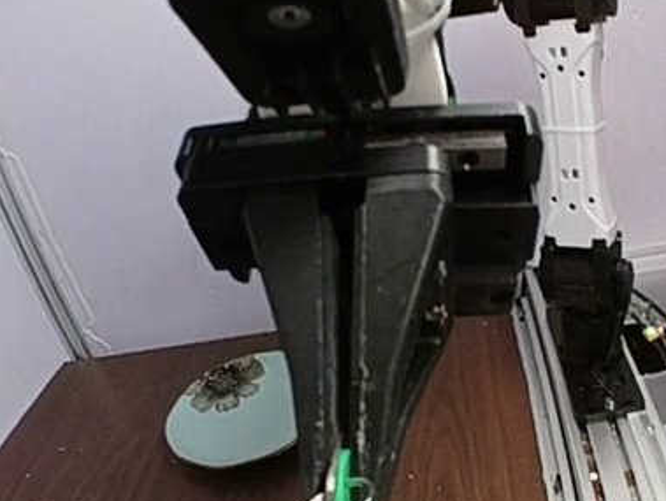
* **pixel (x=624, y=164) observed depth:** 692 millimeters
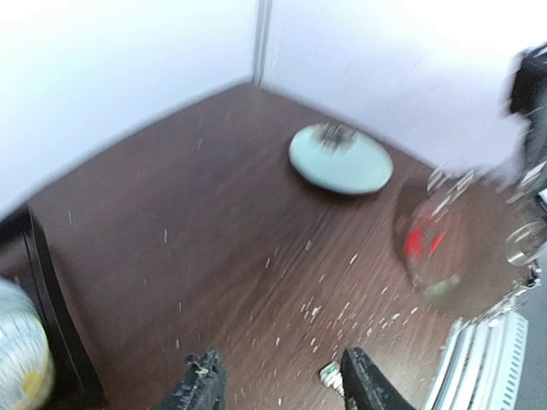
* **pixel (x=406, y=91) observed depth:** 599 millimeters
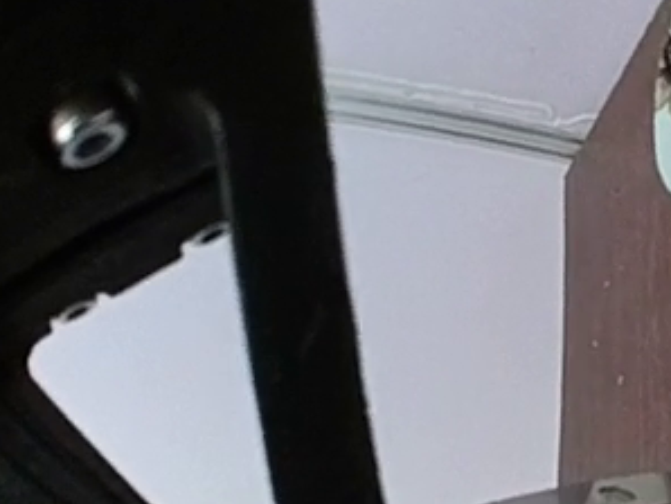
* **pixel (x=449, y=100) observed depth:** 905 millimeters
